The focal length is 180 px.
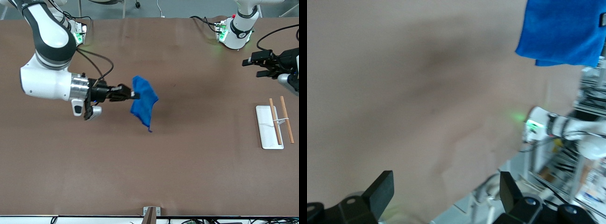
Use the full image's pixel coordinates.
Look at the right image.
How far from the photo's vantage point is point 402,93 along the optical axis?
53.8cm

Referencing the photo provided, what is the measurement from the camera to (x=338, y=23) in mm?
402

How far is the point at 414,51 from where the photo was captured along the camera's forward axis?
0.528m

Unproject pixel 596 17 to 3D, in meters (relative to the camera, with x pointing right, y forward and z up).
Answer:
(0.270, 0.352, 0.190)

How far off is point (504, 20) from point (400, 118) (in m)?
0.558

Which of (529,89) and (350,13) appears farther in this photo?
(529,89)

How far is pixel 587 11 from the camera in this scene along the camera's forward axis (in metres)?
0.355

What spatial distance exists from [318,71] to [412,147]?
1.107 ft

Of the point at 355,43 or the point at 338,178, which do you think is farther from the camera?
the point at 338,178

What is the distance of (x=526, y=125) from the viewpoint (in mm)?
1062

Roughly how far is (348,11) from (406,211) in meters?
0.660

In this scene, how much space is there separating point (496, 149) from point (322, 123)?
2.452ft

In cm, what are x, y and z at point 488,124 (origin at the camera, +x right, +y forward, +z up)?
(14.2, 84.2, -5.0)

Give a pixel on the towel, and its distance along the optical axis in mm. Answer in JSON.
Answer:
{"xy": [563, 32], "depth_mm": 377}

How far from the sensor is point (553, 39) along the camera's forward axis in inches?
15.23

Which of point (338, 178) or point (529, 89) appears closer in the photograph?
point (338, 178)

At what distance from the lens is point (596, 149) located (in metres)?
0.797

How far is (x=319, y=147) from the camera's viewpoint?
44.3 cm
